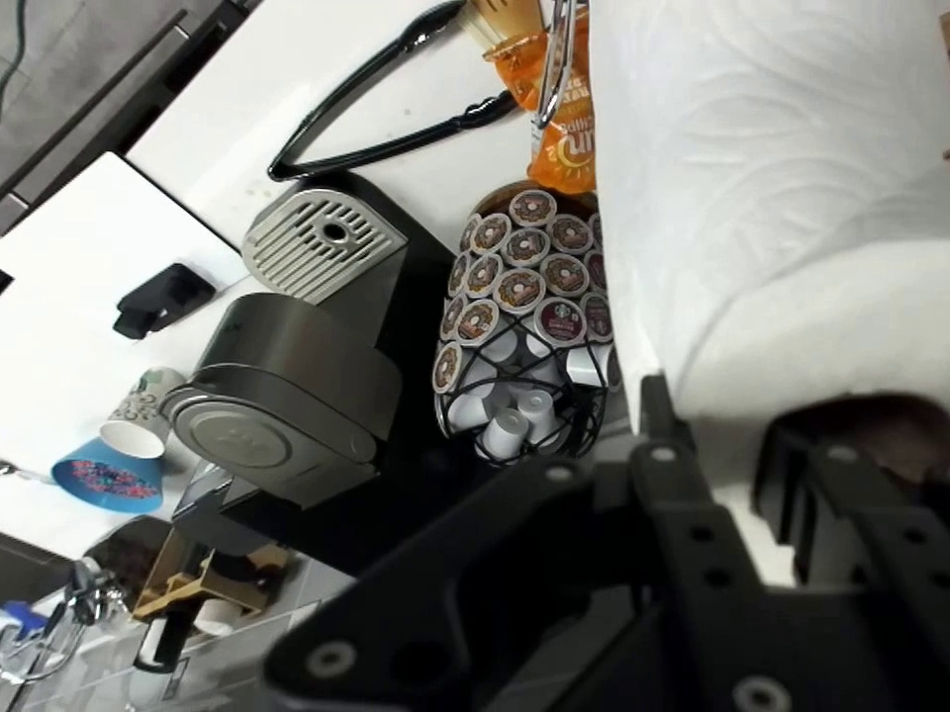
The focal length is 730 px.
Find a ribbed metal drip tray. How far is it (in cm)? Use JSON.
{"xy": [318, 240], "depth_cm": 83.0}
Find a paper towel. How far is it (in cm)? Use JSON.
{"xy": [823, 270], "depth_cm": 13.0}
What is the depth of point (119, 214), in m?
0.862
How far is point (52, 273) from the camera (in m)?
0.941
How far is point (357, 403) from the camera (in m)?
0.668
